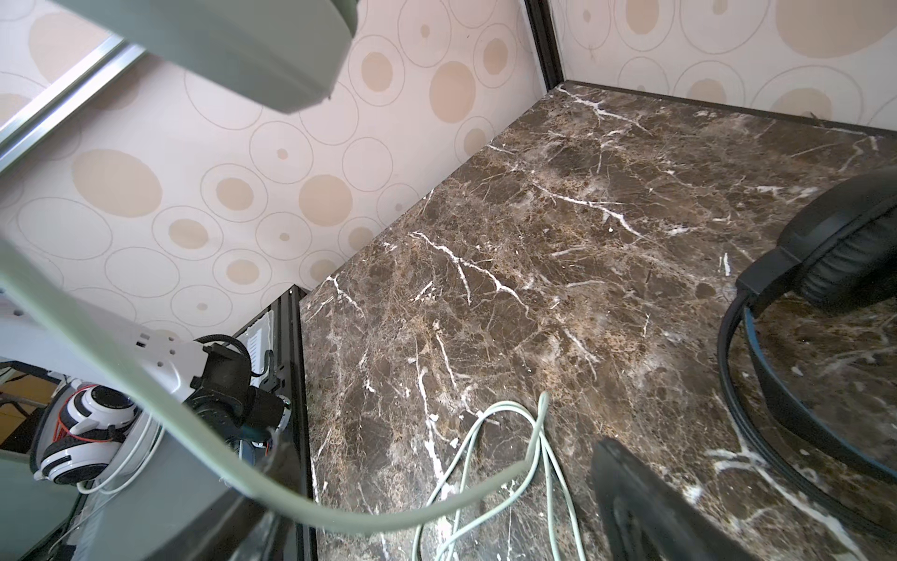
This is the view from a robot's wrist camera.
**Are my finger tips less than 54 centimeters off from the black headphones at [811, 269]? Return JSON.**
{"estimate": true}

